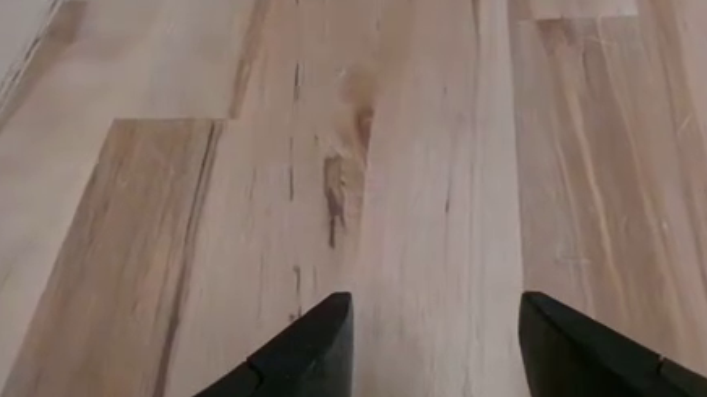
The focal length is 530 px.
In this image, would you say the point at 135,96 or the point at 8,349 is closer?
the point at 8,349

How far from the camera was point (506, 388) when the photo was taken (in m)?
0.120

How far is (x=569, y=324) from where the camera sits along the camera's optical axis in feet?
0.280

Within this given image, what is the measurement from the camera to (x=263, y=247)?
150 millimetres

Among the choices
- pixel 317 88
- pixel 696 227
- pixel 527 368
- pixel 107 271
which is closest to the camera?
pixel 527 368

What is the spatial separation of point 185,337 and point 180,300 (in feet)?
0.036

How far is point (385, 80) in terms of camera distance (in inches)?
6.96

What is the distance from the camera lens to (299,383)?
68 millimetres

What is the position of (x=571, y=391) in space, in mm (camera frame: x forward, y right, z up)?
(79, 34, -30)

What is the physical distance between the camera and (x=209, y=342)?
138mm

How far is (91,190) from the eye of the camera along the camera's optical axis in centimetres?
17.1

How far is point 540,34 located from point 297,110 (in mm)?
86

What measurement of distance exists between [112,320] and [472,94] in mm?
125

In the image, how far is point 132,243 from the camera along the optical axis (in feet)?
0.519

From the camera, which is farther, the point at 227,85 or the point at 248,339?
the point at 227,85

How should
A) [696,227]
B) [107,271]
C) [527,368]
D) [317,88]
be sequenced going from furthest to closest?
[317,88], [107,271], [696,227], [527,368]

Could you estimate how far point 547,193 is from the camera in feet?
0.477

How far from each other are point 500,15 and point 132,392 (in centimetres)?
16.4

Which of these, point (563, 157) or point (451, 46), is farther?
point (451, 46)

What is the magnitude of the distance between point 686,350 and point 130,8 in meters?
0.223

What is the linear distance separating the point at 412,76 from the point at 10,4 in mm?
174

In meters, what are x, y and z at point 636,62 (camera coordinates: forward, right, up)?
(0.165, 0.091, 0.044)

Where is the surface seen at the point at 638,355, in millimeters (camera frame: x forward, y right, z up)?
(73, 41, -23)
